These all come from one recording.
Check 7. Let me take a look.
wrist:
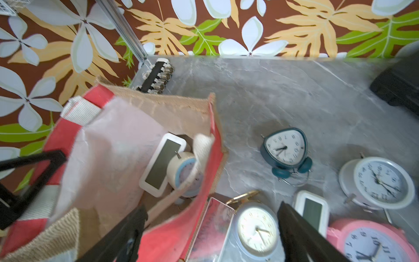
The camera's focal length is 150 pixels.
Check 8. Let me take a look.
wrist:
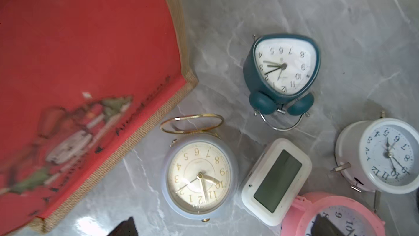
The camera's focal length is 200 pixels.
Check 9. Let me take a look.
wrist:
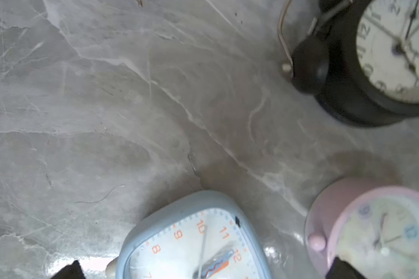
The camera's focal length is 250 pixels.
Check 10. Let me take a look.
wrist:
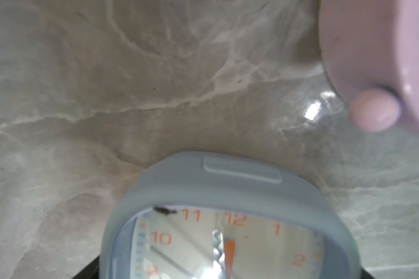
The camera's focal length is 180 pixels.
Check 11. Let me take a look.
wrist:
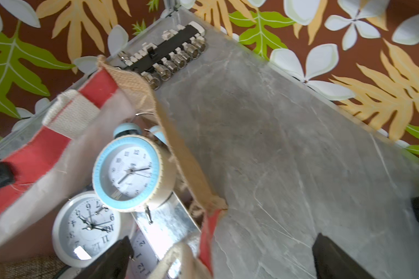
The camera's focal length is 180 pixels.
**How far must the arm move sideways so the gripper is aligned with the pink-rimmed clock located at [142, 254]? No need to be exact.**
About 11 cm to the left, I think.

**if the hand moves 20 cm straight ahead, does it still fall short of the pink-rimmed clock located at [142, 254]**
no

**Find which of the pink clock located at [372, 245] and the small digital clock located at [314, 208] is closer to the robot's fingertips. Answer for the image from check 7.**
closer: the small digital clock

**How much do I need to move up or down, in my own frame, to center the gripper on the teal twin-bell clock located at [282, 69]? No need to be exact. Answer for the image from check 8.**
Shift 3 cm up to line up.

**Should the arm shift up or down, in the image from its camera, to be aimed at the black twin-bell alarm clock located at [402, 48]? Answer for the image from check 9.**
The gripper should go up.

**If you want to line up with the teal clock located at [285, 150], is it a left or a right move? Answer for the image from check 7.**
Right!

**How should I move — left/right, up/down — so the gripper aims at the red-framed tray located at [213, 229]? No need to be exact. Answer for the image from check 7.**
Shift 1 cm to the right and 23 cm down.

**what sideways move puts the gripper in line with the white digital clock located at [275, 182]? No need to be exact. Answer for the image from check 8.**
6 cm to the right or so.

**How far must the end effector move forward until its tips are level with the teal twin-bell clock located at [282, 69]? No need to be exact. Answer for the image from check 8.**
Roughly 19 cm ahead of the tips.

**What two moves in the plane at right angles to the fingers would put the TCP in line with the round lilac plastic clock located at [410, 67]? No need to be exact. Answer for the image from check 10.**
Translate 4 cm to the right and 8 cm up.

